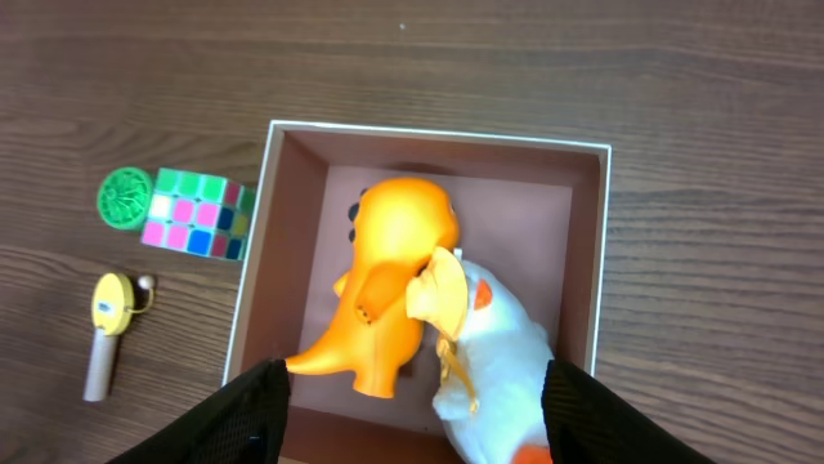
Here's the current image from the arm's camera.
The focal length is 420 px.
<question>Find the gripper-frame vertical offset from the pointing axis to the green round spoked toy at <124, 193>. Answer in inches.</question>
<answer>In gripper coordinates, the vertical correction needed to align with the green round spoked toy at <124, 193> is 1.7 inches down.</answer>
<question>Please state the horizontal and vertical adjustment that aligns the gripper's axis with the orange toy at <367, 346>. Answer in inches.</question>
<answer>To line the gripper up with the orange toy at <367, 346> in its own frame, it should move 1.0 inches left and 3.7 inches down.</answer>
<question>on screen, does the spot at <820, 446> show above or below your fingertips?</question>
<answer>In the 2D image, the spot at <820, 446> is below the fingertips.</answer>
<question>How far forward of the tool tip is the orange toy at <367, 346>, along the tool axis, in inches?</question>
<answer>Projected onto the approach axis, the distance from the fingertips to the orange toy at <367, 346> comes to 4.9 inches.</answer>
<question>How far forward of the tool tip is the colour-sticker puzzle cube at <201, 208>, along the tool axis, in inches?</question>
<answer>Projected onto the approach axis, the distance from the fingertips to the colour-sticker puzzle cube at <201, 208> comes to 7.7 inches.</answer>
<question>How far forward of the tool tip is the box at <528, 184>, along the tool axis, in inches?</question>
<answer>Projected onto the approach axis, the distance from the fingertips to the box at <528, 184> comes to 8.6 inches.</answer>
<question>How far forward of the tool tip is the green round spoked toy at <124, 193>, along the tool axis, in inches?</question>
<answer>Projected onto the approach axis, the distance from the fingertips to the green round spoked toy at <124, 193> comes to 9.8 inches.</answer>
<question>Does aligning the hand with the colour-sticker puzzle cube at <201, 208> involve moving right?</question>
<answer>no</answer>
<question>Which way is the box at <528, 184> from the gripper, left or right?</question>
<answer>Aligning the TCP with the box at <528, 184> requires a shift to the right.</answer>
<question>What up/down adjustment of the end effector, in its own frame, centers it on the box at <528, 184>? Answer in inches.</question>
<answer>The gripper's vertical error to the box at <528, 184>, expressed in its own frame, is 1.0 inches down.</answer>
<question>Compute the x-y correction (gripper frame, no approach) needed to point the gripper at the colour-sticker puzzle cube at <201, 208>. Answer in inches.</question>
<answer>To line the gripper up with the colour-sticker puzzle cube at <201, 208> in its own frame, it should move 5.7 inches left and 1.4 inches down.</answer>
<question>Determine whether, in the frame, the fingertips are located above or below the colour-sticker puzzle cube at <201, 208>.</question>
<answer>In the frame, the fingertips are below the colour-sticker puzzle cube at <201, 208>.</answer>
